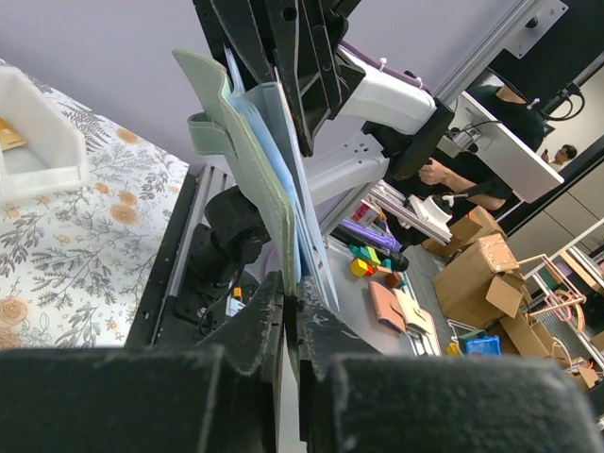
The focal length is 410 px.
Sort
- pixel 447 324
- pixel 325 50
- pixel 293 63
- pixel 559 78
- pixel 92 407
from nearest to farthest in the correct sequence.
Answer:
pixel 92 407 → pixel 293 63 → pixel 325 50 → pixel 559 78 → pixel 447 324

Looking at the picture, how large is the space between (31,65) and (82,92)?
0.088m

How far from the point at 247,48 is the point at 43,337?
35.3 cm

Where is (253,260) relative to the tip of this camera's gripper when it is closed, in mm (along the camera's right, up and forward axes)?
(-61, -25, 399)

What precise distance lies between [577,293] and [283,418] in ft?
13.217

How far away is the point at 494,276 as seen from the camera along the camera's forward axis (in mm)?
3007

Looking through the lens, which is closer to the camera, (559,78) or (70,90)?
(70,90)

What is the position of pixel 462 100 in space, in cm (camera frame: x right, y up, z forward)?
(38.6, 30.2, 98.0)

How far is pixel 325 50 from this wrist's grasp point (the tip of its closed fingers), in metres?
0.168

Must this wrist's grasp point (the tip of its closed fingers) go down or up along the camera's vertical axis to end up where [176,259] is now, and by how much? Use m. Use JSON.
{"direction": "down", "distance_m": 0.027}

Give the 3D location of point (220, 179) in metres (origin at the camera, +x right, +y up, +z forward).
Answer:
(-0.167, 0.095, 0.827)

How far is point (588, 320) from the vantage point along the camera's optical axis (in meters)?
3.588

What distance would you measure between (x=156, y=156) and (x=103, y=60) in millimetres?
186

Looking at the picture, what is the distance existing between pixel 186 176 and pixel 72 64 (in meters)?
0.274

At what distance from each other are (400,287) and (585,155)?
4370mm

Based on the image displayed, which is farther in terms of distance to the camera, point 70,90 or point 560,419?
point 70,90

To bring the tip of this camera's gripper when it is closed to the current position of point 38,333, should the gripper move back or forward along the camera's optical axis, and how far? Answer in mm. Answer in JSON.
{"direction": "forward", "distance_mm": 243}

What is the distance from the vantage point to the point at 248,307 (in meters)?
0.106

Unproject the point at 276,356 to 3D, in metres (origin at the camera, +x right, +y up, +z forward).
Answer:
(-0.005, -0.025, 0.079)

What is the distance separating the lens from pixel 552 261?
4.061 meters

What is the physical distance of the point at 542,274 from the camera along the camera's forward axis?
4046mm

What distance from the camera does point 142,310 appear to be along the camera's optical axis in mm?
494

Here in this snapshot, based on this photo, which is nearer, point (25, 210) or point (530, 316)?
point (25, 210)

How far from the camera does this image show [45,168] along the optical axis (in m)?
0.543

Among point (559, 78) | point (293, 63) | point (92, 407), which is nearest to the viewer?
point (92, 407)

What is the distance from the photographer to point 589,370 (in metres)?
3.153

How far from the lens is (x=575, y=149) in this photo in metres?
4.370
